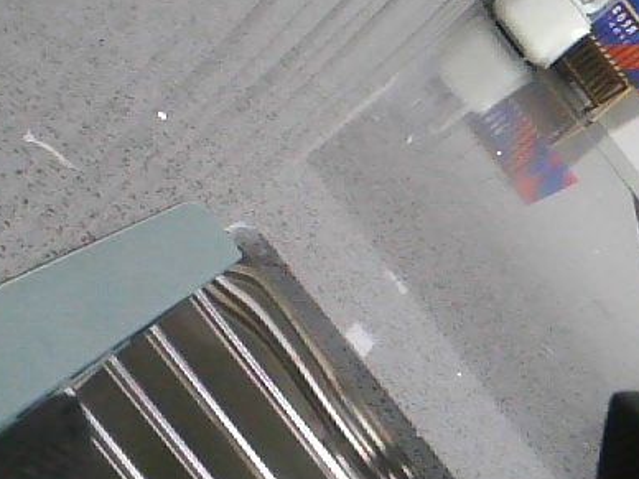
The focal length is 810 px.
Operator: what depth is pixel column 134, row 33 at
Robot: I'd estimate 17.6 in.
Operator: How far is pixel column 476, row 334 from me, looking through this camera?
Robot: Roughly 23.1 in.
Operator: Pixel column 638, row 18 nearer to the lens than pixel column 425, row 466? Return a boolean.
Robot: False
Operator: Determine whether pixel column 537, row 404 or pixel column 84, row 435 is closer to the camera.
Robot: Pixel column 84, row 435, I think.
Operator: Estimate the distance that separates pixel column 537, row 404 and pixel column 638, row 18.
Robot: I'd say 76.2 in.
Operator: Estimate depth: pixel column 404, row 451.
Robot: It's roughly 16.9 in from the lens.
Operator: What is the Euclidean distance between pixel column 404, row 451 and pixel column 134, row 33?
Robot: Roughly 10.6 in.
